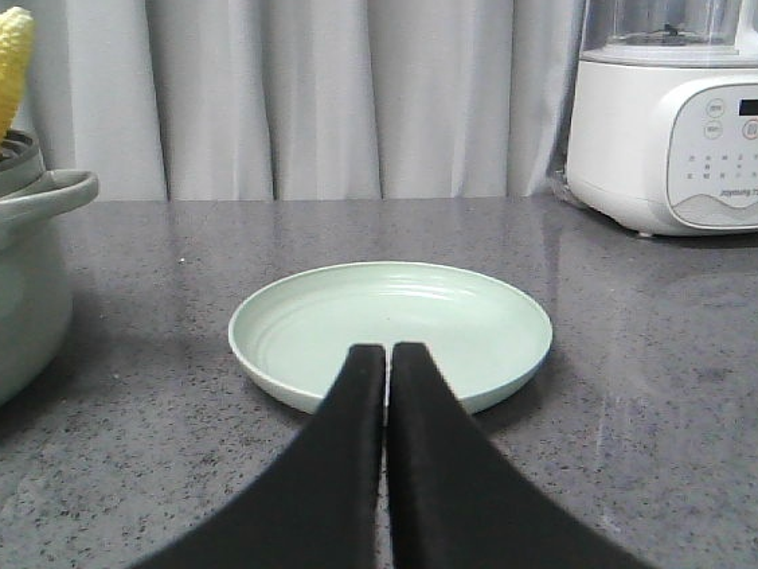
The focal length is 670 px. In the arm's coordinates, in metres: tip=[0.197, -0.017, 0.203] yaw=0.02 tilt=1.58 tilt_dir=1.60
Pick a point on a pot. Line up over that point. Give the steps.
Pot: at (15, 285)
Spot straight below the gripper: below the picture
Error right in the picture ≈ -0.185 m
Error up in the picture ≈ 0.204 m
Picture right, in the arm's axes = (cos(yaw), sin(yaw)) = (cos(0.02), sin(0.02)) = (1.000, 0.020)
Picture up, in the arm's axes = (-sin(yaw), cos(yaw)) = (-0.020, 1.000)
Move = error right * picture right + error up * picture up = -0.185 * (1.000, 0.020) + 0.204 * (-0.020, 1.000) = (-0.189, 0.200) m
Goal = tip + move = (0.197, -0.017) + (-0.189, 0.200) = (0.008, 0.183) m
Length of the move = sqrt((-0.189)^2 + 0.200^2) = 0.275 m
Lined up before the move (within 0.02 m)? 0.275 >= 0.02, so no
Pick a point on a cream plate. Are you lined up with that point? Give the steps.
Cream plate: at (484, 330)
Spot straight below the gripper: below the picture
Error right in the picture ≈ 0.064 m
Error up in the picture ≈ 0.273 m
Picture right, in the arm's axes = (cos(yaw), sin(yaw)) = (cos(0.02), sin(0.02)) = (1.000, 0.020)
Picture up, in the arm's axes = (-sin(yaw), cos(yaw)) = (-0.020, 1.000)
Move = error right * picture right + error up * picture up = 0.064 * (1.000, 0.020) + 0.273 * (-0.020, 1.000) = (0.059, 0.274) m
Goal = tip + move = (0.197, -0.017) + (0.059, 0.274) = (0.256, 0.257) m
Length of the move = sqrt(0.059^2 + 0.274^2) = 0.280 m
Lined up (within 0.02 m)? 0.280 >= 0.02, so no
